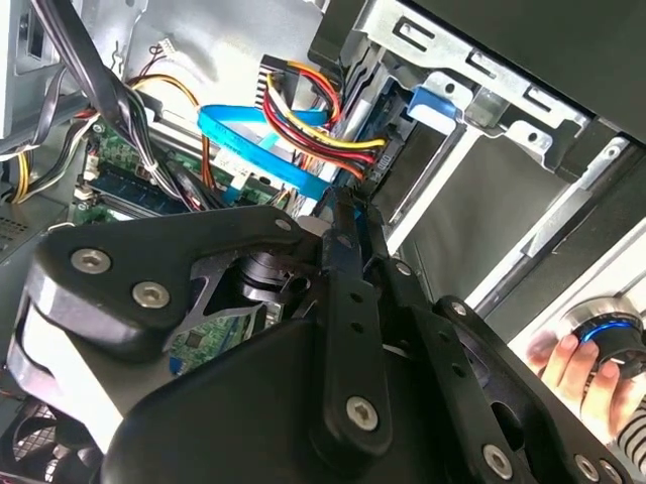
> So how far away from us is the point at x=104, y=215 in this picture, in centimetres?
Depth: 33.0 centimeters.
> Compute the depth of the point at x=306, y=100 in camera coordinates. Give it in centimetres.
Somewhere near 28.8 centimeters.
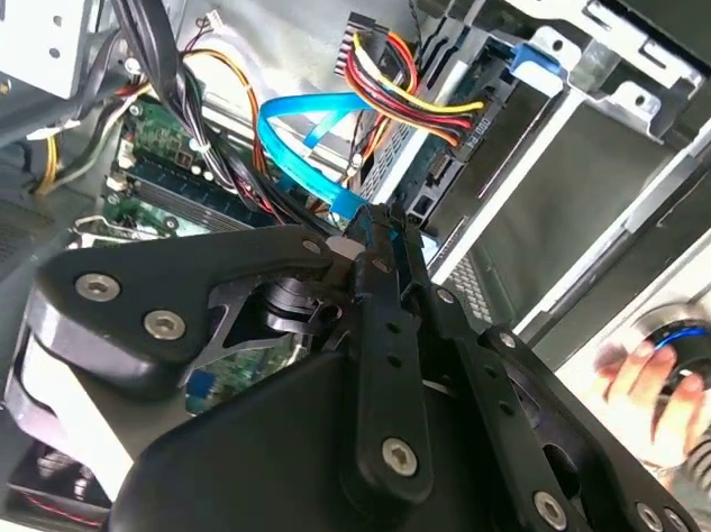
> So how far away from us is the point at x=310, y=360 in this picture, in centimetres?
Depth: 8.2 centimeters.
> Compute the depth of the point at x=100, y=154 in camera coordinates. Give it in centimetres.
Somewhere near 31.3 centimeters.
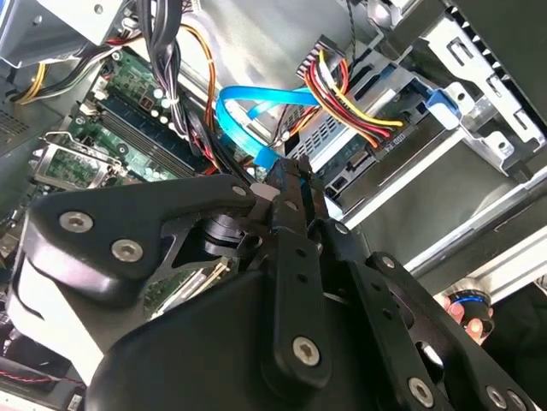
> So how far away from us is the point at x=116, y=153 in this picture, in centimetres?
Depth: 32.6 centimeters.
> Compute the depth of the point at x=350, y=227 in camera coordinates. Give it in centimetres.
Somewhere near 20.0 centimeters.
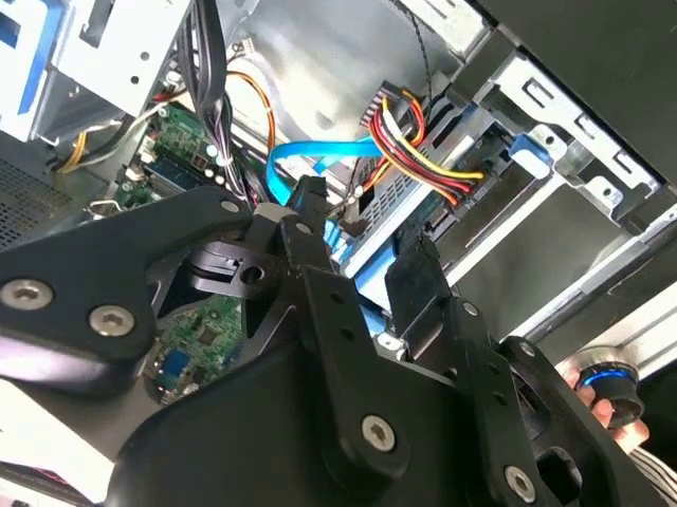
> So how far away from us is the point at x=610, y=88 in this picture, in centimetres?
Depth: 13.8 centimeters.
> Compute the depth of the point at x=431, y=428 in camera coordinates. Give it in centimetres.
Somewhere near 7.6 centimeters.
